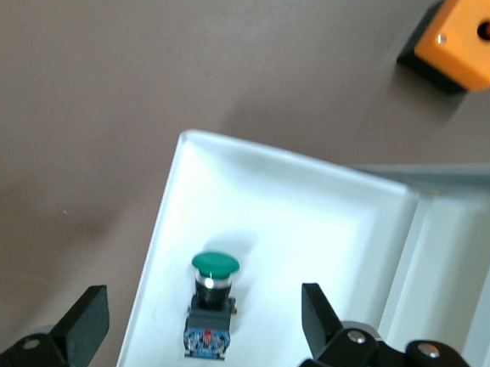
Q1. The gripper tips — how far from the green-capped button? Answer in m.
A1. That's about 0.094 m.

